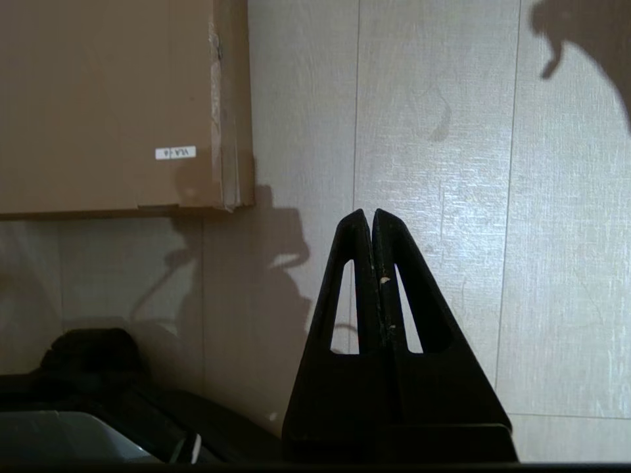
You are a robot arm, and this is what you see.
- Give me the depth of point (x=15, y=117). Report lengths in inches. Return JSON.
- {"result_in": 16.9}
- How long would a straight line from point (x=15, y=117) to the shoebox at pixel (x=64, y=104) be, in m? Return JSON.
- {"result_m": 0.052}
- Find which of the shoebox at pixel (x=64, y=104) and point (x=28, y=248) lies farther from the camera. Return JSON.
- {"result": "point (x=28, y=248)"}
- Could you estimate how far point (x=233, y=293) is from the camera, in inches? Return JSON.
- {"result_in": 24.0}
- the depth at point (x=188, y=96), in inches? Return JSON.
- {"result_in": 16.2}
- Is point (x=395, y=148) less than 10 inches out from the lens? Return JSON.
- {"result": false}
